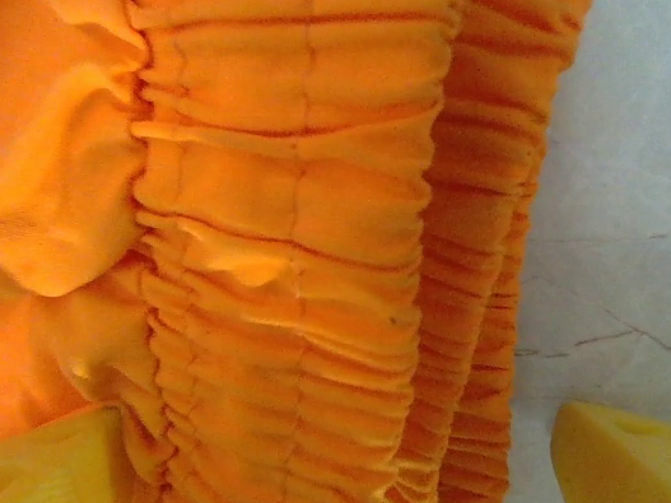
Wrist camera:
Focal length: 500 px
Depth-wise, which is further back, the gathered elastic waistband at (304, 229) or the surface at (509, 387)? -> the surface at (509, 387)
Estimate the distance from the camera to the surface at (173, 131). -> 2.8 inches
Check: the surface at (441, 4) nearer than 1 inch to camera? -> no
